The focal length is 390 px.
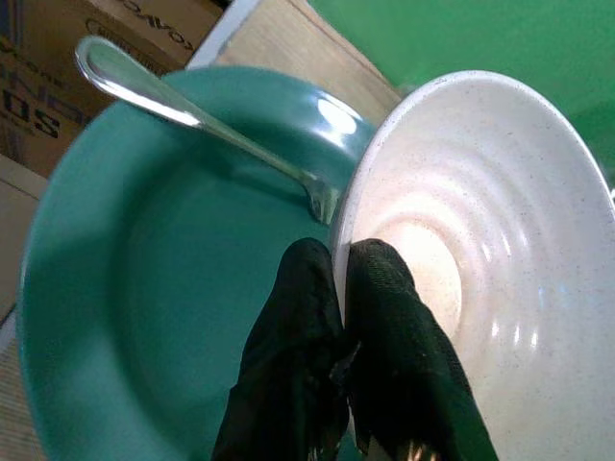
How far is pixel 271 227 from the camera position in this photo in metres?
0.20

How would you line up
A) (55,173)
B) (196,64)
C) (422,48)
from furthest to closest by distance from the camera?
(422,48), (196,64), (55,173)

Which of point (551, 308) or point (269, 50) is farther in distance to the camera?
point (269, 50)

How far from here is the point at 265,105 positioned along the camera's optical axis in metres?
0.19

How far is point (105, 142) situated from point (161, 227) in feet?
0.13

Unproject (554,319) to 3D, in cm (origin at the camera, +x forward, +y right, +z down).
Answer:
(15.9, 10.3, 3.8)

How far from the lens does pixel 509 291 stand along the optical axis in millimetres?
165

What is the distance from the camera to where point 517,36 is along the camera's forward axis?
265mm

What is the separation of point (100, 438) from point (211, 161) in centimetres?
11.3

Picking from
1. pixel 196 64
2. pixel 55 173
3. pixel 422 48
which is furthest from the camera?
pixel 422 48

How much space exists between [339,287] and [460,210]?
0.10m

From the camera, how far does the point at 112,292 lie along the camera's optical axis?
139mm

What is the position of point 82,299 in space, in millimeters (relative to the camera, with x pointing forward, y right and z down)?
(128, -74, 24)

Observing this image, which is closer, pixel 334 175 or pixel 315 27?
pixel 334 175

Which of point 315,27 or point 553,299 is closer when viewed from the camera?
point 553,299

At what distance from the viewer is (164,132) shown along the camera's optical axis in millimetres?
156

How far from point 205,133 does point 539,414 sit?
17.3 centimetres

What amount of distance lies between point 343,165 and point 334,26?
0.484 ft

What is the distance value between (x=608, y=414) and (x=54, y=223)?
7.90 inches

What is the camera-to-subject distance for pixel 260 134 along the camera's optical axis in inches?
7.58

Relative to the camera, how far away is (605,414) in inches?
5.45

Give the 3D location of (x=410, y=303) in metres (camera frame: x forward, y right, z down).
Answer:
(0.068, 0.018, 0.013)

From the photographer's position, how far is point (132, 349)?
0.14 metres
